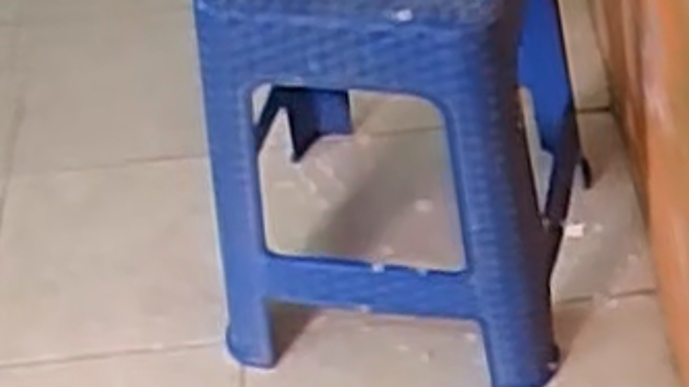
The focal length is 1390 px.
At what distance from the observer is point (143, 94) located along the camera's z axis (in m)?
1.954

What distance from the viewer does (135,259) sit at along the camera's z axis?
169.5 cm

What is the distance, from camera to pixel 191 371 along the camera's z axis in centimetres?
157.0

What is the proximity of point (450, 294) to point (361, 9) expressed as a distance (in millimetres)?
312

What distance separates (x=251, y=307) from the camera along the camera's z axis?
1.494 m

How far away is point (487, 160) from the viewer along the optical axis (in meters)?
1.307

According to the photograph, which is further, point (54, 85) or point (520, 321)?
point (54, 85)

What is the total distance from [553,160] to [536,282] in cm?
28.8

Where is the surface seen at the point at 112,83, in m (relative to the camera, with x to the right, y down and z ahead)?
(-0.322, -0.154, 1.990)

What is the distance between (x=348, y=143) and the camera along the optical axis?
1773 mm

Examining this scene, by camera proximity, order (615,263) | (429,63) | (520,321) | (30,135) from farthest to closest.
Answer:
(30,135) > (615,263) > (520,321) > (429,63)

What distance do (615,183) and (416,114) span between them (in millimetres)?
271

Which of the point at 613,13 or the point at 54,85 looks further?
the point at 54,85

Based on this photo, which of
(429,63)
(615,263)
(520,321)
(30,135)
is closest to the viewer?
(429,63)

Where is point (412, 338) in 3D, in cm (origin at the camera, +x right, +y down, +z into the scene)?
(7.5, 15.8, 152.9)

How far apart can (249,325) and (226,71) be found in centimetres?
33.6

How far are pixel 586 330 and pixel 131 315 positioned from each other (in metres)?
0.519

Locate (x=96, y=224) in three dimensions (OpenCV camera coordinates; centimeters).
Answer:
(-30.1, 3.7, 174.5)

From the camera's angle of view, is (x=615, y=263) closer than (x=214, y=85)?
No

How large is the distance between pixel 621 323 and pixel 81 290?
24.78 inches

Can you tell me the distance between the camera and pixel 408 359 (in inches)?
60.04

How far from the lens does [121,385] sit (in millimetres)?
1567

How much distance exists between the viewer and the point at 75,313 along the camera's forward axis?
65.07 inches
